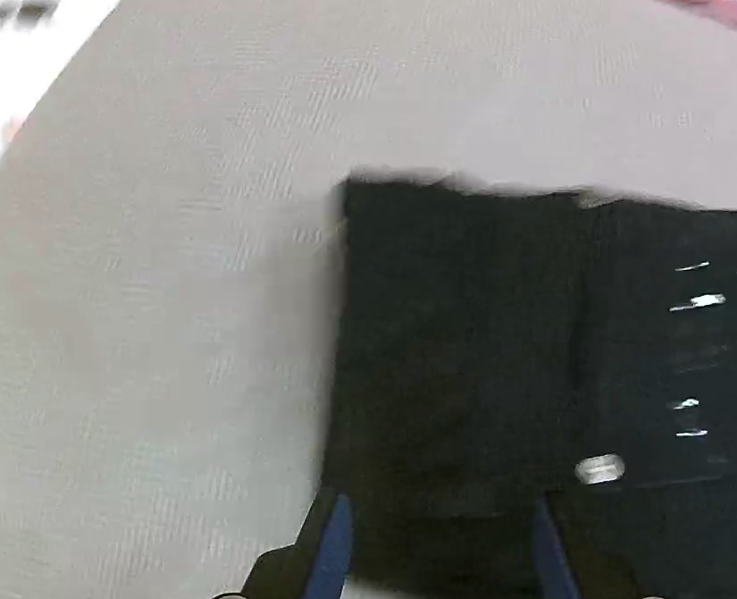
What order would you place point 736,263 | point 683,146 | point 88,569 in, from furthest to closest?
point 683,146
point 736,263
point 88,569

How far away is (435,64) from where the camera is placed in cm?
33.3

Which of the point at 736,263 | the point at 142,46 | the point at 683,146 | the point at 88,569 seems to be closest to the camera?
the point at 88,569

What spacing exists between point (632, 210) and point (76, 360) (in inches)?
10.68

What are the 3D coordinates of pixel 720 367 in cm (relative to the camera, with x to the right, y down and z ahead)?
(15.2, 2.7, 20.3)

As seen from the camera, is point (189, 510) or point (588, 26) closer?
point (189, 510)

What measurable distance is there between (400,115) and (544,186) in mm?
91

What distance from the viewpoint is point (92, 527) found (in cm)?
18.4

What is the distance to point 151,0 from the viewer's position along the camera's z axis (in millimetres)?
401

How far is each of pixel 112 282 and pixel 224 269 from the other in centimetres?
5.8

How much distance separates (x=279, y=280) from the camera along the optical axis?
244mm

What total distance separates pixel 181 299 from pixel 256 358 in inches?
1.89

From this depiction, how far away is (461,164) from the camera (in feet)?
0.929

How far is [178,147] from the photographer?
294 millimetres

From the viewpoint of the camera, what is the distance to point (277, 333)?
0.755 feet

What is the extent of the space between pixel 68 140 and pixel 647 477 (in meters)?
0.363

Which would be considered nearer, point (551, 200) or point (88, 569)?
point (88, 569)

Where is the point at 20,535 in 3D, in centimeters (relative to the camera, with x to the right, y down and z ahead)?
(-14.8, 9.0, 18.0)

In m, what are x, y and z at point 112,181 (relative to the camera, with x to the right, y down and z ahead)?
(-0.145, -0.069, 0.282)

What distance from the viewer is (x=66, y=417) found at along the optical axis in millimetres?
210

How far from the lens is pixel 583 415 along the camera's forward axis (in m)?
0.193

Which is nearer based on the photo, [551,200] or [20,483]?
[20,483]

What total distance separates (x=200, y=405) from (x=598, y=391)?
0.519 ft
